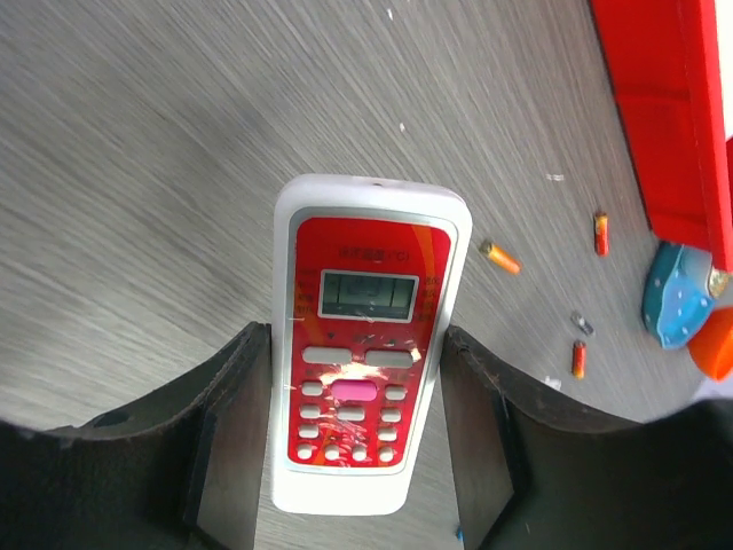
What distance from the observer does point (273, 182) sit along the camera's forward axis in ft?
0.715

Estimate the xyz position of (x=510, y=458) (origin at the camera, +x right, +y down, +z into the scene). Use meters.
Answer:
(0.025, 0.032, 0.078)

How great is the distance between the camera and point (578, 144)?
1.144 feet

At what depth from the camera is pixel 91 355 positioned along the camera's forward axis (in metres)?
0.196

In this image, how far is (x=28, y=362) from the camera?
0.183 metres

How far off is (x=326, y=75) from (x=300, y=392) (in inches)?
5.99

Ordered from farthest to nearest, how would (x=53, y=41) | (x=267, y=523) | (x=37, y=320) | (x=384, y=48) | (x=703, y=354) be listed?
(x=703, y=354)
(x=267, y=523)
(x=384, y=48)
(x=37, y=320)
(x=53, y=41)

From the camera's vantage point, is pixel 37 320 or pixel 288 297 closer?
pixel 288 297

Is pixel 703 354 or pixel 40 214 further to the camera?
pixel 703 354

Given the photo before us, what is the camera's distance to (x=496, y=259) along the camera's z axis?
0.324 meters

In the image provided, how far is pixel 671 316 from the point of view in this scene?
1.854 ft

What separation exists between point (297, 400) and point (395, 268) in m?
0.055

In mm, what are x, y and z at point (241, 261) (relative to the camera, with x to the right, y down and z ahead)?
(-63, -8, 222)

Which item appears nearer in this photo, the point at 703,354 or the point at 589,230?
the point at 589,230

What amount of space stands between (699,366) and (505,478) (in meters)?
0.704

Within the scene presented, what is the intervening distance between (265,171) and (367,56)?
0.078m

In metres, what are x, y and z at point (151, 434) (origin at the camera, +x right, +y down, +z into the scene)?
(-0.030, 0.022, 0.061)

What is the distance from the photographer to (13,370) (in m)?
0.181

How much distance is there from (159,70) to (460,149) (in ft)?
0.574

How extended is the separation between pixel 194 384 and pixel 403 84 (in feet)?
0.664

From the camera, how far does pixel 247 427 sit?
109 millimetres

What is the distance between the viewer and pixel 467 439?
0.109m

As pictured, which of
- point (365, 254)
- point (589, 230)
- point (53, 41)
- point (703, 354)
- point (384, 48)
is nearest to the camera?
point (365, 254)
